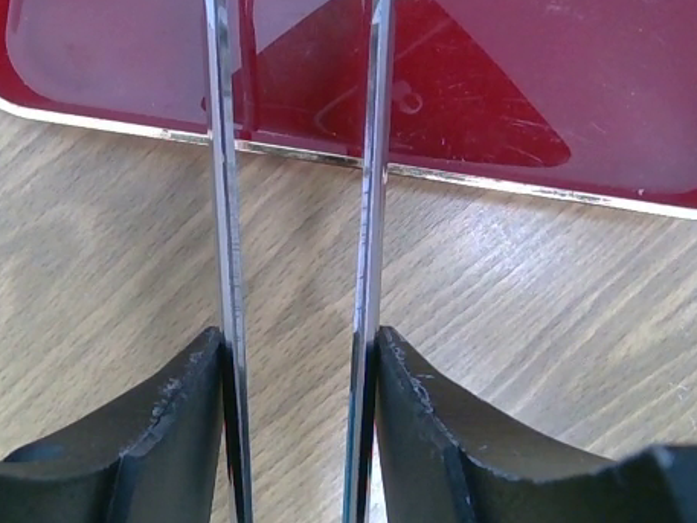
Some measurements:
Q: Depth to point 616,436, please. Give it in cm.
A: 17.9 cm.
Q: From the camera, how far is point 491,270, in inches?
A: 6.9 in.
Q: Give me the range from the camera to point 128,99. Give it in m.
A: 0.169 m.
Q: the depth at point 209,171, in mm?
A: 172 mm.
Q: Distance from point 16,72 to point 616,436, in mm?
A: 206 mm.
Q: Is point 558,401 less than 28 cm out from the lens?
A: Yep.
